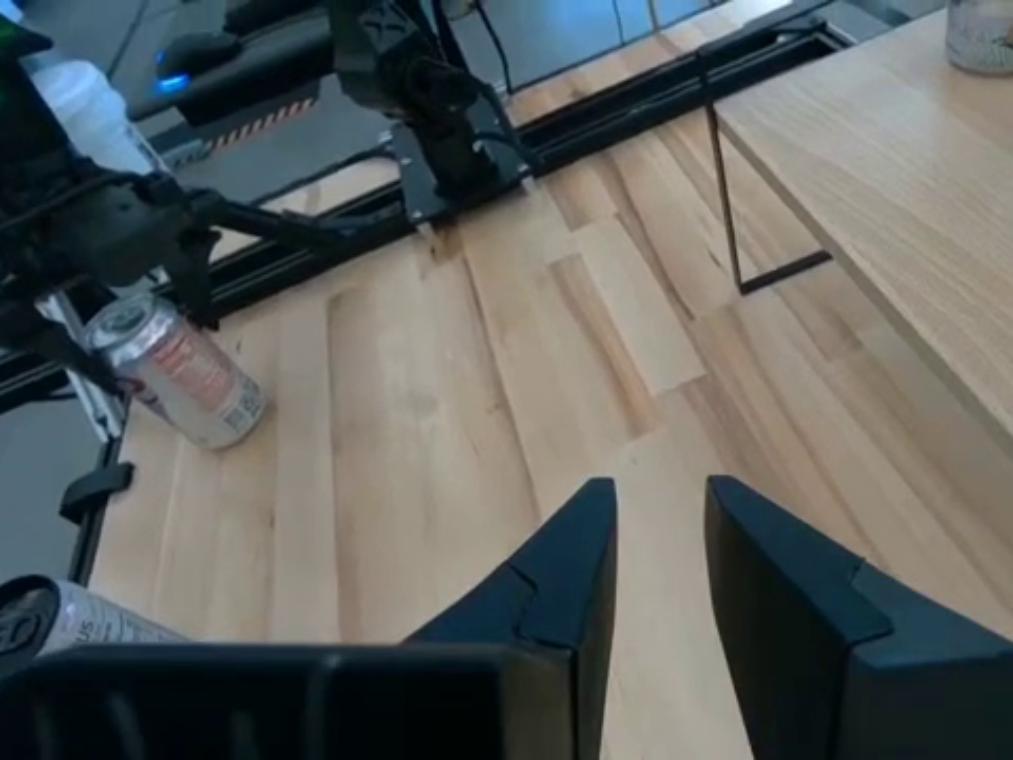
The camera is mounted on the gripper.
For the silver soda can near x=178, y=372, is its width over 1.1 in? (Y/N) Y
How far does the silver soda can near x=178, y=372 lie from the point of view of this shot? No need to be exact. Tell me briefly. The silver soda can near x=178, y=372 lies at roughly 49 cm from the camera.
